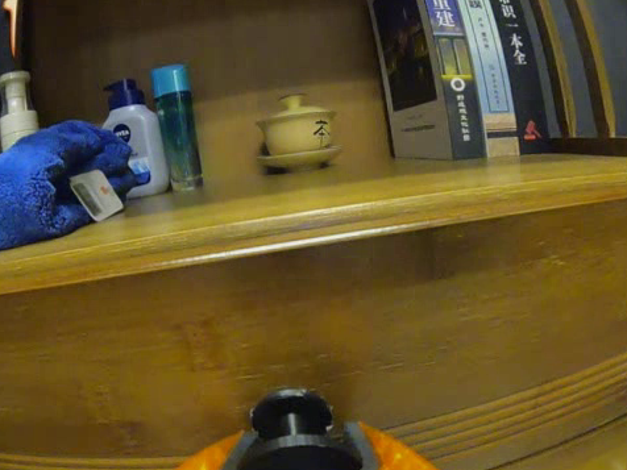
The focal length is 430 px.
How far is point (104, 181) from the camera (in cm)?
27.0
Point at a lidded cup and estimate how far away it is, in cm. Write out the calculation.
Location: (295, 129)
Opposite edges: (263, 135), (331, 130)
Apparent size = sqrt((331 - 263)**2 + (135 - 130)**2) = 68 px
True size ~ 6.8 cm
Depth = focal length * true size / apparent size = 430 * 6.8 / 68 = 43.0 cm
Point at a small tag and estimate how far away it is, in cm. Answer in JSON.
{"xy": [96, 194], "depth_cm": 25.1}
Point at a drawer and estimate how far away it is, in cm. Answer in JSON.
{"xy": [182, 353], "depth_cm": 14.1}
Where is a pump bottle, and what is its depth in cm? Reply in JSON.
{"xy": [16, 109], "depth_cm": 35.8}
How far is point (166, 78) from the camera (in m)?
0.374
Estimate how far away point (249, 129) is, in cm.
48.2
